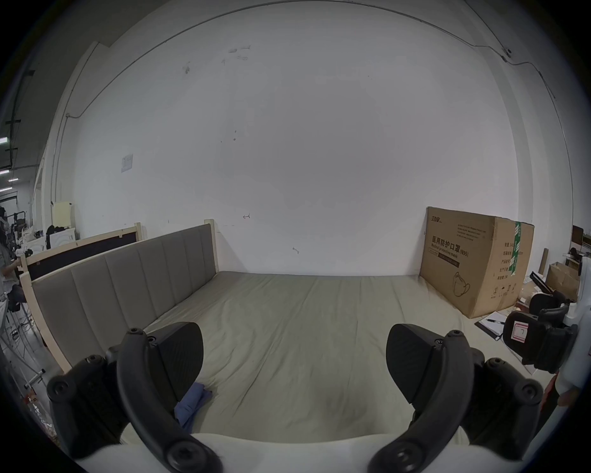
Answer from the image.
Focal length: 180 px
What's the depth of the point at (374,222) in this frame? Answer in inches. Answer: 43.6 in
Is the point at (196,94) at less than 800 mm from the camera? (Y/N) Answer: N
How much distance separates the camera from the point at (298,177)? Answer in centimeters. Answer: 110.5 cm
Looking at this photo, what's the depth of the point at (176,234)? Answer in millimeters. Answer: 820 mm
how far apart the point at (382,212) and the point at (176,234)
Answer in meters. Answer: 1.234 m
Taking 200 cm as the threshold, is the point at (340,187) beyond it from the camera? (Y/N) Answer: N
